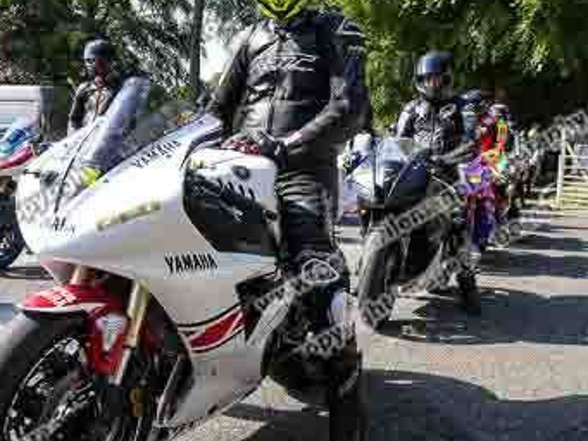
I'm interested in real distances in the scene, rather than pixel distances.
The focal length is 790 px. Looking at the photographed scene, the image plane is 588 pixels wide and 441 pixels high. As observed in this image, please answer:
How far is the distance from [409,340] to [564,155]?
16.0 m

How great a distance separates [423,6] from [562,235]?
11.0m

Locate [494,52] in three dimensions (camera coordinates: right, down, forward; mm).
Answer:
(5094, -4313, 20322)

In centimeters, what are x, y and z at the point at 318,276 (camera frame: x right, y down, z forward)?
(9, 22, 312)

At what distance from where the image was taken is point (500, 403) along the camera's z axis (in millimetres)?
4050

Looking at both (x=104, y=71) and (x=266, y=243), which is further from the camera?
(x=104, y=71)

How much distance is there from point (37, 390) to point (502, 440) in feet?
6.87

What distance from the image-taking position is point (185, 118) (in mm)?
3120

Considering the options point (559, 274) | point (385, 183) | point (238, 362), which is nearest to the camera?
point (238, 362)

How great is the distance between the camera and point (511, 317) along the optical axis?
20.1 ft

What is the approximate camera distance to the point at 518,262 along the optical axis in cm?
916

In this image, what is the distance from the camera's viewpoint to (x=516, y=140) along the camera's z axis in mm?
12880

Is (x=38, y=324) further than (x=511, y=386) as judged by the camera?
No

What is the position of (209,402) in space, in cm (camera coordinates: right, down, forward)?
(-30, 64, 280)

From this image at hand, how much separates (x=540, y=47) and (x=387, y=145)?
15.2m

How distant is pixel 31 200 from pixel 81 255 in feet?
1.06

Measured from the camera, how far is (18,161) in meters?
7.05

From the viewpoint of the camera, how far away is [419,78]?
22.0 ft

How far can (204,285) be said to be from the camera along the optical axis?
8.61 feet

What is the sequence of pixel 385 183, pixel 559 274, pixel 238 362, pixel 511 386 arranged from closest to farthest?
pixel 238 362, pixel 511 386, pixel 385 183, pixel 559 274

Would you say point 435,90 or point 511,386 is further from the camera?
point 435,90

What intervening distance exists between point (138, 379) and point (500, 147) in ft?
25.6

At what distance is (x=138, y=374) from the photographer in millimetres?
2602
